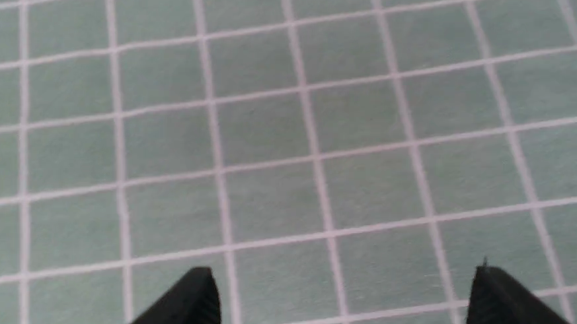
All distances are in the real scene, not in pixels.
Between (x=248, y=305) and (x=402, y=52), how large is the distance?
0.483 feet

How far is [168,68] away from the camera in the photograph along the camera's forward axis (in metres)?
0.32

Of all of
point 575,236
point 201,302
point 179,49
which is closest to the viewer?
point 201,302

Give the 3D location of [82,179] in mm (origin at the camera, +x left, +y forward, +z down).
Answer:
(99, 297, 9)

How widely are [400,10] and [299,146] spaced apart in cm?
9.3

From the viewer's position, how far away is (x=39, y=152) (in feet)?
1.00

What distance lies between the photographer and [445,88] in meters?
0.29

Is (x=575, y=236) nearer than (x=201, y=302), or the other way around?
(x=201, y=302)

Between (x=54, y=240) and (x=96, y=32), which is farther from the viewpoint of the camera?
(x=96, y=32)

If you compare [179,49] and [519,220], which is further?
[179,49]

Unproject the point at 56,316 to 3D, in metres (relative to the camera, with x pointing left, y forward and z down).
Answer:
(0.103, 0.274, 0.069)

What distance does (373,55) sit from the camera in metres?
0.30

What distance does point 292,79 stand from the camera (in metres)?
0.30

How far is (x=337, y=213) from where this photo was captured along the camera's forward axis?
0.28 m

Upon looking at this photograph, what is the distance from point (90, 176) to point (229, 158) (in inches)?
2.66

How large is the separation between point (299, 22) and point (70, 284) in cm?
17.1

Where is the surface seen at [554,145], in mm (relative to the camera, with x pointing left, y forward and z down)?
(-126, 276, -8)

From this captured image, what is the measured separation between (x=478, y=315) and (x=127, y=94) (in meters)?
0.24

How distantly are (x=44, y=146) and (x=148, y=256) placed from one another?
0.08 meters

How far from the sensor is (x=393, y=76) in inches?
11.77

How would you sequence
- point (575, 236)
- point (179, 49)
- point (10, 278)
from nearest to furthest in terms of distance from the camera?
point (575, 236) < point (10, 278) < point (179, 49)

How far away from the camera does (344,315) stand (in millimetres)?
259

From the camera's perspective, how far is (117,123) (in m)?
0.31
